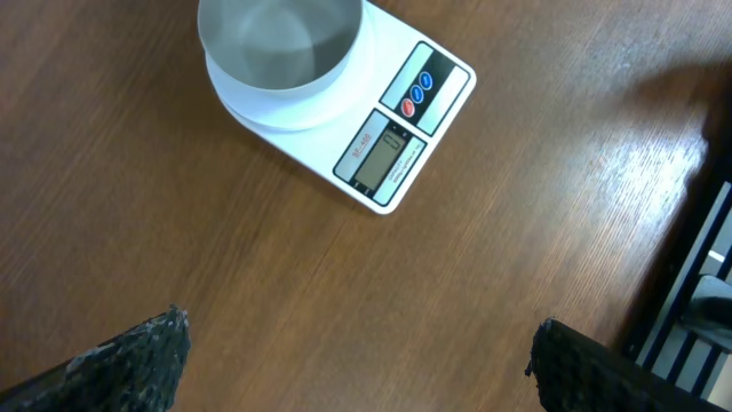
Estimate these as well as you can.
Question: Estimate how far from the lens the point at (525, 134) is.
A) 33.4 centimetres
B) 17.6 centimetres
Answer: A) 33.4 centimetres

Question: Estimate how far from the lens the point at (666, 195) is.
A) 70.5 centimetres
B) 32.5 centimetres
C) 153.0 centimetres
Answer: B) 32.5 centimetres

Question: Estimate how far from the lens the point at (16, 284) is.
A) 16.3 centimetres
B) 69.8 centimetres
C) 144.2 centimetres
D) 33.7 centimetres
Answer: D) 33.7 centimetres

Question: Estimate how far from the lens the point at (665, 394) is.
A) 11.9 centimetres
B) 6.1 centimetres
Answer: B) 6.1 centimetres

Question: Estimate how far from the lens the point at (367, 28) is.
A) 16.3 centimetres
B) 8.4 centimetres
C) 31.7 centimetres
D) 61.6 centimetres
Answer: C) 31.7 centimetres

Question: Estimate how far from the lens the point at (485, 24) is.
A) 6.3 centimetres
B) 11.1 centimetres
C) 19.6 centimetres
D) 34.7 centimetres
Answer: D) 34.7 centimetres

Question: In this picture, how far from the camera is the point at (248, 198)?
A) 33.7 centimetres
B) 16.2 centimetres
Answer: A) 33.7 centimetres

